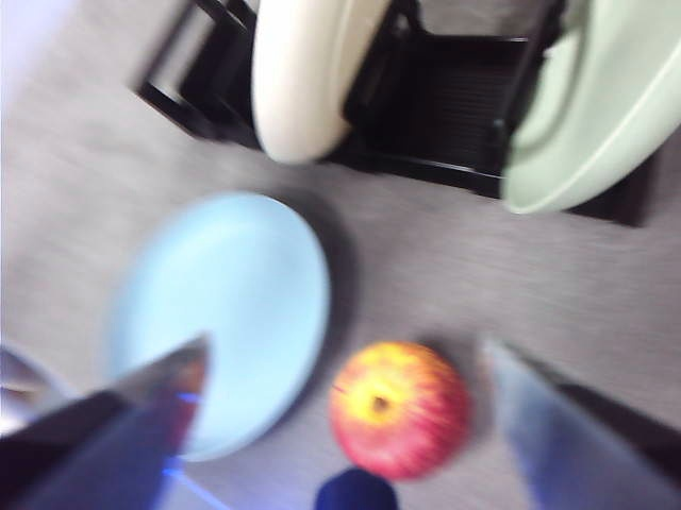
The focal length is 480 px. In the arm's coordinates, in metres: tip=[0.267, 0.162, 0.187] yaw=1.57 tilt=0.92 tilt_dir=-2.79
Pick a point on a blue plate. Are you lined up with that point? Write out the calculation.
Blue plate: pixel (217, 319)
Going straight down, the gripper lands at: (451, 413)
Error right in the image ≈ -0.188 m
Error up in the image ≈ 0.087 m
Image right, in the arm's axes = (cos(yaw), sin(yaw)) = (cos(1.57), sin(1.57)) = (0.001, 1.000)
Image up, in the arm's axes = (-sin(yaw), cos(yaw)) = (-1.000, 0.001)
Move = error right * image right + error up * image up = -0.188 * (0.001, 1.000) + 0.087 * (-1.000, 0.001) = (-0.087, -0.188) m
Goal = tip + move = (0.267, 0.162) + (-0.087, -0.188) = (0.180, -0.026) m
Length of the move = sqrt((-0.087)^2 + (-0.188)^2) = 0.207 m
Lined up (within 0.02 m)? 0.207 >= 0.02, so no
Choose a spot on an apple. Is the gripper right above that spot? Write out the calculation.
Apple: pixel (399, 410)
Going straight down, the gripper lands at: (451, 413)
Error right in the image ≈ -0.024 m
Error up in the image ≈ 0.001 m
Image right, in the arm's axes = (cos(yaw), sin(yaw)) = (cos(1.57), sin(1.57)) = (0.001, 1.000)
Image up, in the arm's axes = (-sin(yaw), cos(yaw)) = (-1.000, 0.001)
Move = error right * image right + error up * image up = -0.024 * (0.001, 1.000) + 0.001 * (-1.000, 0.001) = (-0.001, -0.024) m
Goal = tip + move = (0.267, 0.162) + (-0.001, -0.024) = (0.266, 0.138) m
Length of the move = sqrt((-0.001)^2 + (-0.024)^2) = 0.024 m
Lined up (within 0.02 m)? 0.024 >= 0.02, so no
